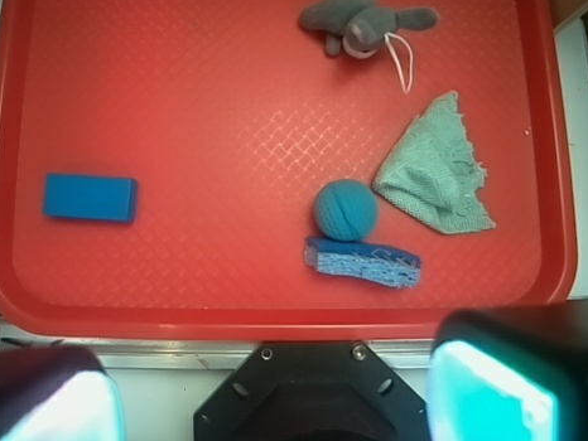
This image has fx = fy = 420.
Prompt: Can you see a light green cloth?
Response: Yes.

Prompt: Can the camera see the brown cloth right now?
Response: No.

